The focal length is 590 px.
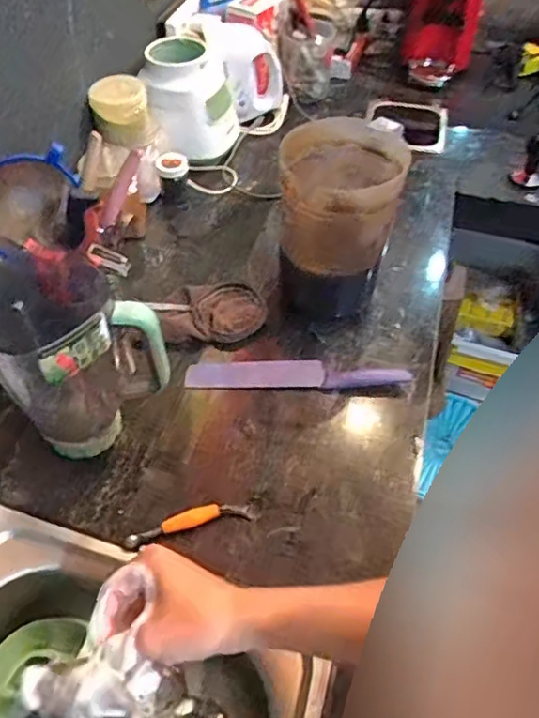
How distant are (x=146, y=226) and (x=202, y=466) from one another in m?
0.45

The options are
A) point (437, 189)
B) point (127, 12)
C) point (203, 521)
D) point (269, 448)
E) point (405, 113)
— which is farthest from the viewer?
point (405, 113)

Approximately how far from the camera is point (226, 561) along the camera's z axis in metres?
0.66

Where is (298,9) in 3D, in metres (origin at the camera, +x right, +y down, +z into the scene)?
(0.061, -0.739, 1.205)

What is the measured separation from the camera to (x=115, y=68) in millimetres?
917

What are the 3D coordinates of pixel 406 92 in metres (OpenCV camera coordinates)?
(0.310, -0.607, 1.332)

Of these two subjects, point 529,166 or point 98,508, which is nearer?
point 98,508

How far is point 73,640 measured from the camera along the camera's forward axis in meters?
0.70

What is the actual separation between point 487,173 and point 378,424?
0.59m

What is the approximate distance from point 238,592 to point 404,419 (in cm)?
39.0

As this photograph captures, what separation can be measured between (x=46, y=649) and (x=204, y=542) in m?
0.21

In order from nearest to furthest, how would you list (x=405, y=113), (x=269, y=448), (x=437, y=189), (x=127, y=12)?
(x=269, y=448) → (x=127, y=12) → (x=437, y=189) → (x=405, y=113)

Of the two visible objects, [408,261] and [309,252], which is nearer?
[309,252]

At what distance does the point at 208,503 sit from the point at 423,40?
1110 mm

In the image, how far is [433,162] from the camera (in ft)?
3.53

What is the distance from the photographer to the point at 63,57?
843 millimetres

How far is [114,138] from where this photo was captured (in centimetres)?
95.2

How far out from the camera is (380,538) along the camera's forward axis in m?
0.67

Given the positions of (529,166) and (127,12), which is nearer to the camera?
(127,12)

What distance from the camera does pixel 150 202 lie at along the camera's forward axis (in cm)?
102.3

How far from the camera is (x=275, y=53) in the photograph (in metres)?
1.15

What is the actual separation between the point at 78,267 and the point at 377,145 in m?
0.43

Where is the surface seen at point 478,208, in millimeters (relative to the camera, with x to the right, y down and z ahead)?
(372, -271, 1078)
